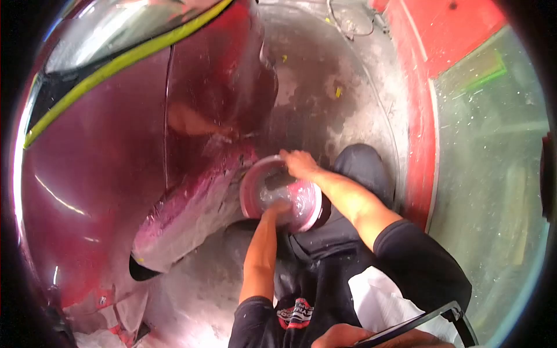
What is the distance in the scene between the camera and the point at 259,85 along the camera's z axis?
18.15 inches

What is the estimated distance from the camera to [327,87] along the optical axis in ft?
2.523

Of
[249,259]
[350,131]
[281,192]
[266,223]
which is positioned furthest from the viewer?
[350,131]

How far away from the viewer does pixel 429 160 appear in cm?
50.9

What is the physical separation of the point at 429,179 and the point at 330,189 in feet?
1.454

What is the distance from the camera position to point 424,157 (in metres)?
0.541

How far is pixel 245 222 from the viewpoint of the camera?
1.875 feet

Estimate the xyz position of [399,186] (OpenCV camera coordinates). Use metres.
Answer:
(0.540, 0.038, 0.695)

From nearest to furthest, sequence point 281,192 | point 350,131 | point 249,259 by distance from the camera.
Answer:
point 249,259 → point 281,192 → point 350,131

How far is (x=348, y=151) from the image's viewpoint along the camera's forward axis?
459 mm

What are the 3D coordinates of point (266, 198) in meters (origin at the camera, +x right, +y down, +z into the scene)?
(-0.060, 0.076, 0.665)

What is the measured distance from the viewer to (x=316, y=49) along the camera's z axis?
2.546ft

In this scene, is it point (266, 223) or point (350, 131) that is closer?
point (266, 223)

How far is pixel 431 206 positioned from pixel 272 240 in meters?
0.558

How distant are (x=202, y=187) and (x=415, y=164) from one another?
30.76 inches

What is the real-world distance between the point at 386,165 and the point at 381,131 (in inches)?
6.41

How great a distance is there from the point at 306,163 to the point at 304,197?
0.540 ft

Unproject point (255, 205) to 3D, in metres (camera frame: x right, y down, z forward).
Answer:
(-0.102, 0.106, 0.669)

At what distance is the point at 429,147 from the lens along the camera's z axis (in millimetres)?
507

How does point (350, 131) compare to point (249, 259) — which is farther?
point (350, 131)

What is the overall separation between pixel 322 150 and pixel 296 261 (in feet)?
1.571

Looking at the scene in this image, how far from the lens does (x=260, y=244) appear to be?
1.437ft

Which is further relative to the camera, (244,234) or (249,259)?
(244,234)
